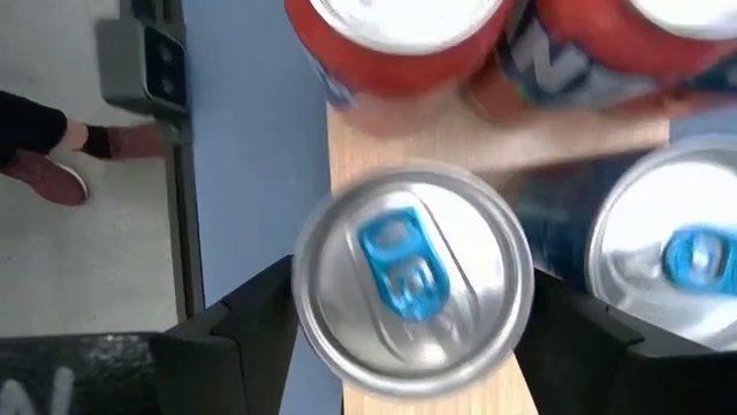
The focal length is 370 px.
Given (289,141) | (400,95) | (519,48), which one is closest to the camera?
(400,95)

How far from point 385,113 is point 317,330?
0.083 meters

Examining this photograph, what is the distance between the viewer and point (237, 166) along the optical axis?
250 millimetres

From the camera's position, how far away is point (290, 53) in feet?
0.811

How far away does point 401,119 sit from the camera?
0.491ft

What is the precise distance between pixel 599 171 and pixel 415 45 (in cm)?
5.5

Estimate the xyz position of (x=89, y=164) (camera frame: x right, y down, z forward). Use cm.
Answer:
(-79.1, -12.2, 102.5)

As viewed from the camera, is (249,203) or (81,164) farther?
(81,164)

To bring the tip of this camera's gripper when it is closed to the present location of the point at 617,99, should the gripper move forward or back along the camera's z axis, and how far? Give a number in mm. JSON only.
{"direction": "forward", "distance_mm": 20}

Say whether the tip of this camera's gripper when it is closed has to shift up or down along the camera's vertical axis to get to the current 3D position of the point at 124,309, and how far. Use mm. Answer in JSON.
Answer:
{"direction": "down", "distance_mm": 271}

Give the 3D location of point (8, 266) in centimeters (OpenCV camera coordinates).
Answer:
(-102.8, 16.5, 103.8)

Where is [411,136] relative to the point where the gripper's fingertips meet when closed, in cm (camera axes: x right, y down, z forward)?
(1.0, -5.8, 9.7)

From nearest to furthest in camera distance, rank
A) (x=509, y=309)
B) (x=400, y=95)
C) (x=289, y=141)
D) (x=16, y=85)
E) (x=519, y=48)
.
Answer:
(x=509, y=309), (x=400, y=95), (x=519, y=48), (x=289, y=141), (x=16, y=85)

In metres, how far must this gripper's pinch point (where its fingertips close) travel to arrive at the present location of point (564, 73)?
0.081

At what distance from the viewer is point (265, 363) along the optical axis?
2.93 inches

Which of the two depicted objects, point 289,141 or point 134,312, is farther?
point 134,312

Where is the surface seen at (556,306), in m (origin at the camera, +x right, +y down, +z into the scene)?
(0.039, 0.021, 0.079)

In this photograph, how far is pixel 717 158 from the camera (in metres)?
0.081

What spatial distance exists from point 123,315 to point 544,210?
49.45 inches

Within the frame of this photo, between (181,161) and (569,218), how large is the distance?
243 millimetres

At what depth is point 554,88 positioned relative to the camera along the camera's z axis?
0.131m

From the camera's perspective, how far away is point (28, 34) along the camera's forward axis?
0.971 metres

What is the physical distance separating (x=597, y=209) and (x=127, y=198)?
3.957 feet

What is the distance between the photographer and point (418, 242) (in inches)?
3.12

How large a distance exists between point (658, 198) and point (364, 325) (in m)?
0.070

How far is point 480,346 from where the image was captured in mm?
79

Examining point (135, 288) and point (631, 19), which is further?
point (135, 288)
